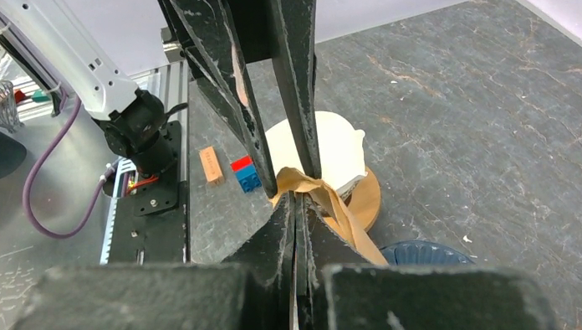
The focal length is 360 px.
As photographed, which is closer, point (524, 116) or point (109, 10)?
point (524, 116)

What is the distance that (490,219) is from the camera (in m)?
0.444

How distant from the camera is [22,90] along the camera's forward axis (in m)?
0.866

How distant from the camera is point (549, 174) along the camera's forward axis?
18.26 inches

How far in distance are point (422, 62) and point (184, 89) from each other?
47.5 centimetres

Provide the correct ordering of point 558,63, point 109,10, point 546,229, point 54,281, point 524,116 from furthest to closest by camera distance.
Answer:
point 109,10 → point 558,63 → point 524,116 → point 546,229 → point 54,281

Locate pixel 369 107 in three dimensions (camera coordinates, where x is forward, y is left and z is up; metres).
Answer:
(0.610, -0.133, 0.098)

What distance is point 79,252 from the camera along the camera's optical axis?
0.541 meters

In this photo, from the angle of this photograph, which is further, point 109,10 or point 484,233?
point 109,10

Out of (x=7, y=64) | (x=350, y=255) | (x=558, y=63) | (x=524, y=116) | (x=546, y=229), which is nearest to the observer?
(x=350, y=255)

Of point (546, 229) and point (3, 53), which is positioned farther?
point (3, 53)

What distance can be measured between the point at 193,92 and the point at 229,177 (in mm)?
258

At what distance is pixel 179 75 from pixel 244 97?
70.5cm

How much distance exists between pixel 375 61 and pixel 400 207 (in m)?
0.326

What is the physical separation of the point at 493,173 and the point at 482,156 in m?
0.032

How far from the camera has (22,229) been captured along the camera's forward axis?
593mm

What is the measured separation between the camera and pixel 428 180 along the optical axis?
496mm

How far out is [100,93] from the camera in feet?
1.526

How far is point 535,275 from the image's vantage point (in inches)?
15.48

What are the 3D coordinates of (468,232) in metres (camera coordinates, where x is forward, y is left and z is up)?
(0.439, -0.219, -0.083)

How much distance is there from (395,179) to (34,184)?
62.7 centimetres

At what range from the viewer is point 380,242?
17.92 inches

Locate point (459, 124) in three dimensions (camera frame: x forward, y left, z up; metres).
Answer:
(0.547, -0.260, 0.063)
